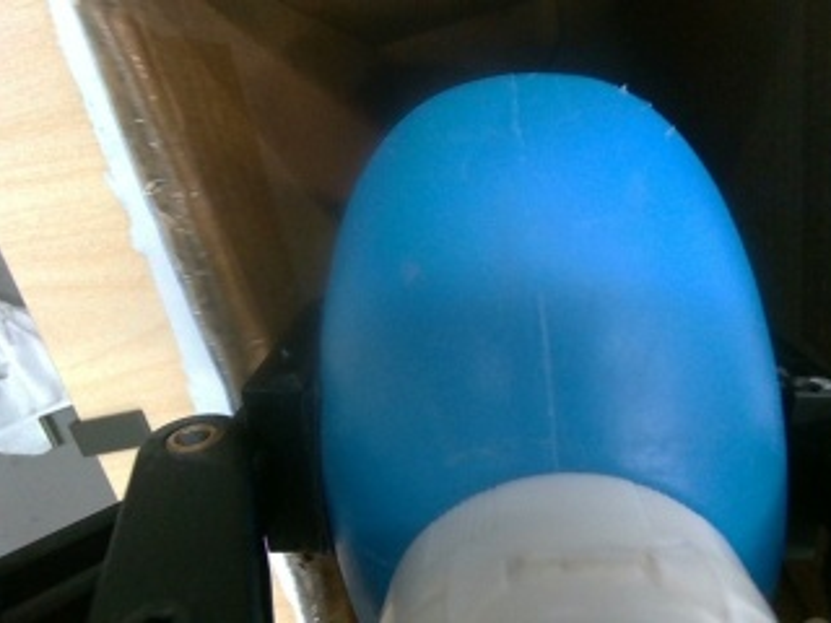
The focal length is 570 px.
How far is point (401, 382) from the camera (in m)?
0.069
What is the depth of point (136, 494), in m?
0.063
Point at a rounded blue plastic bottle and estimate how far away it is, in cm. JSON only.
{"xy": [546, 343], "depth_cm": 6.7}
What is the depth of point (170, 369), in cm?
28.9
